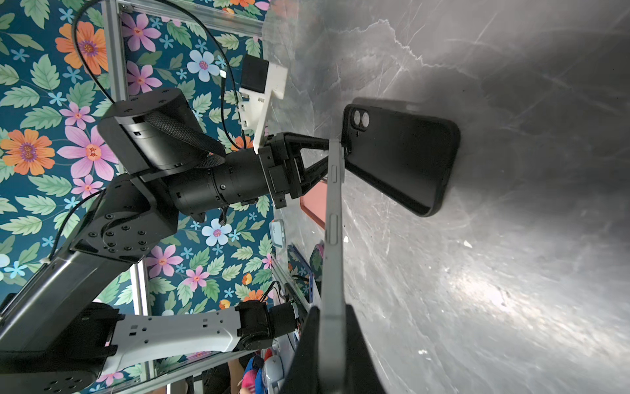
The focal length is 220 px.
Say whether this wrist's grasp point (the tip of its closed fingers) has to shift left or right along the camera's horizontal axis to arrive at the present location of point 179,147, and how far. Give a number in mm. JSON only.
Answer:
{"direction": "left", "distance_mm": 138}

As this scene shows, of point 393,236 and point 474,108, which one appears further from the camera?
point 393,236

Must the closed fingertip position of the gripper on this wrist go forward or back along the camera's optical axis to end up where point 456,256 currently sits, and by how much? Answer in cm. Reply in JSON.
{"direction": "forward", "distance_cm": 7.3}

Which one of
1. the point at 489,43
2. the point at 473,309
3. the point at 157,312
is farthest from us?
the point at 157,312

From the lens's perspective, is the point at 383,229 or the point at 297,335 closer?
the point at 383,229

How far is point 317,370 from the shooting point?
6.2 cm

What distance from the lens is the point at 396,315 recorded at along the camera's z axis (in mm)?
232

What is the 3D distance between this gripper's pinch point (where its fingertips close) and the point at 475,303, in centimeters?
12.5

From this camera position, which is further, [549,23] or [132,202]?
[132,202]

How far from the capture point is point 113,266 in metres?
0.230

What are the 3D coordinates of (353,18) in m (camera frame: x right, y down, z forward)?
(0.030, -0.191, 0.261)

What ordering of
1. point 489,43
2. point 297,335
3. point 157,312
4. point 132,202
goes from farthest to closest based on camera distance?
1. point 157,312
2. point 297,335
3. point 132,202
4. point 489,43

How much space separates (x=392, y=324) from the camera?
0.239m

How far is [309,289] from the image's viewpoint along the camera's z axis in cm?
45.3

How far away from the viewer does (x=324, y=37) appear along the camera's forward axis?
0.329 metres

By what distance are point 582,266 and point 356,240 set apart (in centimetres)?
20.6

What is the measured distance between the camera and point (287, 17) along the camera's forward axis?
18.55 inches

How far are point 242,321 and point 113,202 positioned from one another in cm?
35.4

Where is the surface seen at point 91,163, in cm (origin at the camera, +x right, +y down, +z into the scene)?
(-65.3, -7.1, 60.6)

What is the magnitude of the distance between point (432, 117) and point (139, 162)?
26.1 centimetres

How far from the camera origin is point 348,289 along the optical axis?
0.318 meters

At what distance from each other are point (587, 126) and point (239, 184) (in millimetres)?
262

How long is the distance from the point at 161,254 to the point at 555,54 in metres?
0.902

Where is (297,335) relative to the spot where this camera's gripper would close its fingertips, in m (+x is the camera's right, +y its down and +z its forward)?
(-0.074, 0.282, 0.445)

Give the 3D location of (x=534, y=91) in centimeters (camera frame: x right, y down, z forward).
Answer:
(11.2, -5.1, 11.9)

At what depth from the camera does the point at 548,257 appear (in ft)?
0.392

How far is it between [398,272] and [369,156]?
0.391 ft
